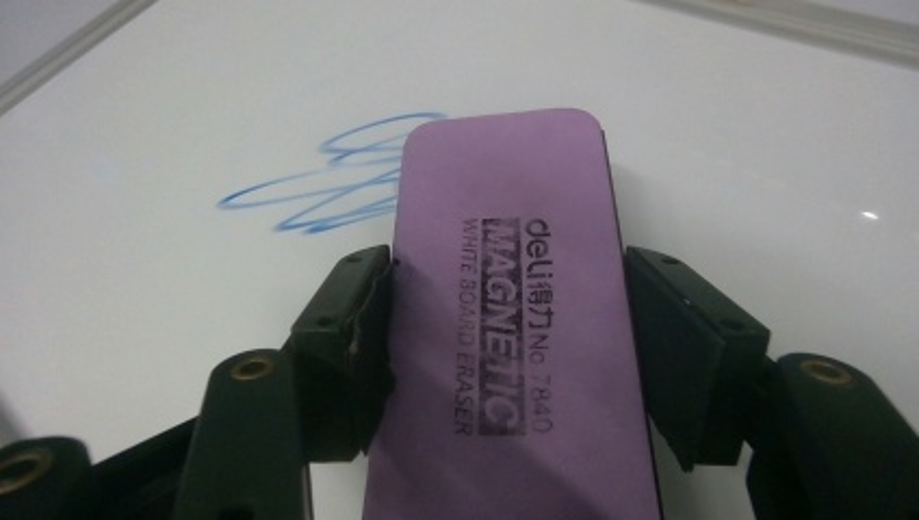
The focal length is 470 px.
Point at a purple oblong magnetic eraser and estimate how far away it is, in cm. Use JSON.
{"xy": [512, 438], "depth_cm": 7.5}
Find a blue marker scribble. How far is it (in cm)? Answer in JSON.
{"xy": [345, 191], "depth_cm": 15.4}
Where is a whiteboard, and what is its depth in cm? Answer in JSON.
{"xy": [157, 280], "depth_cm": 15.0}
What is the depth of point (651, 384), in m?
0.079
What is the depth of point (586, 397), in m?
0.077
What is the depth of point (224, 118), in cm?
18.2
